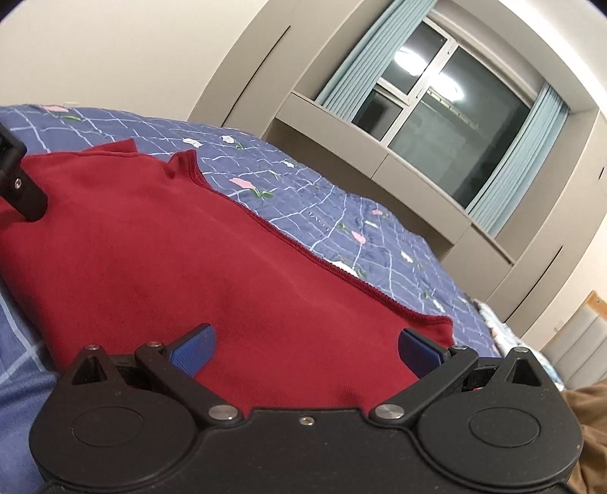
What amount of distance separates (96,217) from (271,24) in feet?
6.267

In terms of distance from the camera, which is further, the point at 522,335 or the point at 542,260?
the point at 522,335

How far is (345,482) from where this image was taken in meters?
0.037

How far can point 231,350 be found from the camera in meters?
0.144

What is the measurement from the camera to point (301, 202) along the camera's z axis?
1.959ft

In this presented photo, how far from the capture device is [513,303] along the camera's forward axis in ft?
5.341

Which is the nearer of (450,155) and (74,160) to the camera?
(74,160)

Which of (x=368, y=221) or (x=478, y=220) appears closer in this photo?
(x=368, y=221)

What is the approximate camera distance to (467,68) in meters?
1.786

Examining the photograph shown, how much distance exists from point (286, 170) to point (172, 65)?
107.6 centimetres

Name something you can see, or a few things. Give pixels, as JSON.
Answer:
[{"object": "garment", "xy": [213, 266]}]

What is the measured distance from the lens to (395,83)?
1.916m

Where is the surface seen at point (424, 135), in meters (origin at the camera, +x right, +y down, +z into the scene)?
(0.986, -1.058, 2.077)

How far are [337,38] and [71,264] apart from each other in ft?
6.480

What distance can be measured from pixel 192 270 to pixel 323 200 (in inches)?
25.17

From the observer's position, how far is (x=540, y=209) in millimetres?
1518

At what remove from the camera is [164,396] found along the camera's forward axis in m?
0.057

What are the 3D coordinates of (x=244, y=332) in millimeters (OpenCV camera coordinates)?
(-37, 42, 158)
